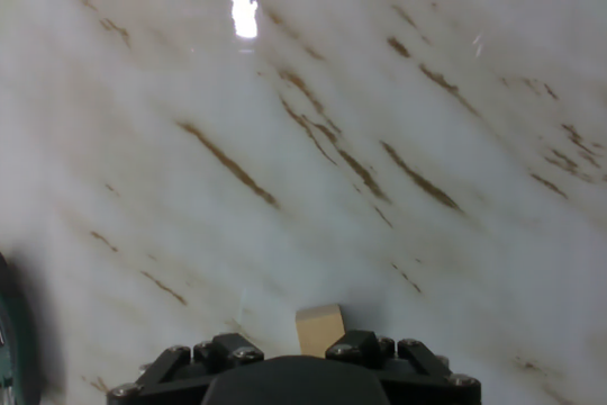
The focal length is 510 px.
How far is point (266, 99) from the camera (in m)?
0.349
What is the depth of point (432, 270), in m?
0.348
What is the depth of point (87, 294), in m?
0.351
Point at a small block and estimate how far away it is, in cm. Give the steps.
Location: (318, 321)
Opposite edges: (298, 336), (343, 327)
Apparent size = √((343 - 298)² + (336 - 327)²) = 46 px
Physical size ≈ 2.9 cm
Depth = focal length · physical size / apparent size = 510 · 2.9 / 46 = 32.2 cm
